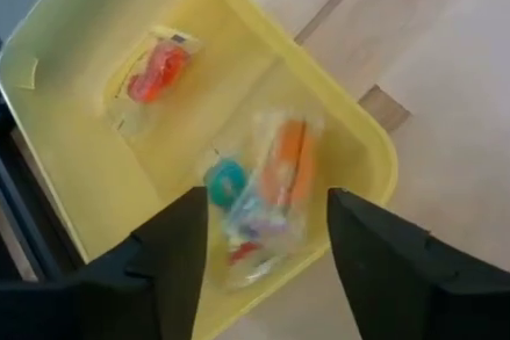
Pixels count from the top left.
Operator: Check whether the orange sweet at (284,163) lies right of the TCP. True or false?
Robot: True.
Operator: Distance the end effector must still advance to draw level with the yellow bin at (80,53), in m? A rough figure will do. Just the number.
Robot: 0.13
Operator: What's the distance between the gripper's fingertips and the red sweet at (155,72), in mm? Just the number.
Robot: 140
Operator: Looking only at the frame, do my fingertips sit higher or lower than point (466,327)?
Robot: Higher.
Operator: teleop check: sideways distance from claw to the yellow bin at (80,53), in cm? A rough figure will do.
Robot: left 10
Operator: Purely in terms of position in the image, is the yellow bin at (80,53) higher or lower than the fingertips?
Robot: Higher.
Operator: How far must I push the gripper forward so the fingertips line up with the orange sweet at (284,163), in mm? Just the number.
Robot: 64
